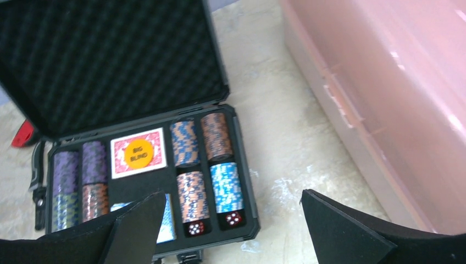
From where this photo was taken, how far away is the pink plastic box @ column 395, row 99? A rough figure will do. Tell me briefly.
Somewhere near 23 centimetres.
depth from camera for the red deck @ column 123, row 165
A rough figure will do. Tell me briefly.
That's 38 centimetres.
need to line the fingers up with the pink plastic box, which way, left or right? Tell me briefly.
Right, that's it.
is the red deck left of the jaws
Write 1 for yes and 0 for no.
1
